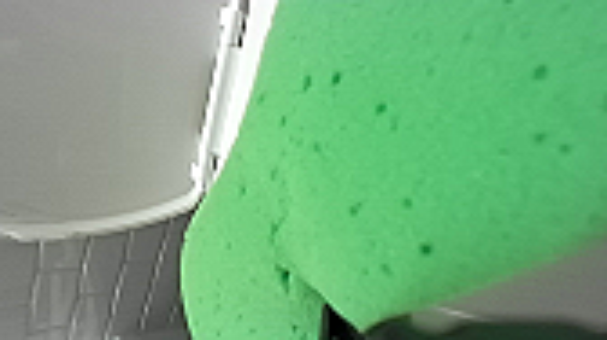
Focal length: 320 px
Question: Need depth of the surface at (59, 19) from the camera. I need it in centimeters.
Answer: Approximately 29.9 centimeters.

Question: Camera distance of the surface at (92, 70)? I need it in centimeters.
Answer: The camera is 32.3 centimeters from the surface at (92, 70).

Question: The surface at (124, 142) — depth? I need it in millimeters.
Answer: Approximately 357 millimeters.

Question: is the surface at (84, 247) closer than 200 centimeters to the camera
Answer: yes

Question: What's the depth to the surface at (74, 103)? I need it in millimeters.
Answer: The depth is 324 millimeters.

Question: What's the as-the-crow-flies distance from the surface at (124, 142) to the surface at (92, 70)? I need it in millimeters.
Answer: Just about 80 millimeters.

